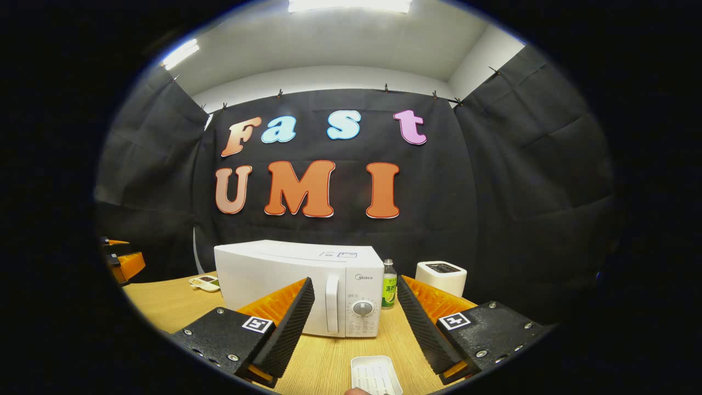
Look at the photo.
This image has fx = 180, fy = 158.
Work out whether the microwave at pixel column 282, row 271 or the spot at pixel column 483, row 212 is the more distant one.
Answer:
The spot at pixel column 483, row 212, I'd say.
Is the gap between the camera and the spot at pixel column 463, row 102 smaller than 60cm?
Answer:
no
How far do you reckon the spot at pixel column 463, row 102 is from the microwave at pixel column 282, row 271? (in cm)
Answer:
152.1cm or so.
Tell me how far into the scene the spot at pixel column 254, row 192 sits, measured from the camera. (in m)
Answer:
Its depth is about 0.813m.
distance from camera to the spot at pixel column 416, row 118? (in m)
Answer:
About 0.906m.
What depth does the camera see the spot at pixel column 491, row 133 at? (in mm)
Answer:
Looks like 696mm.
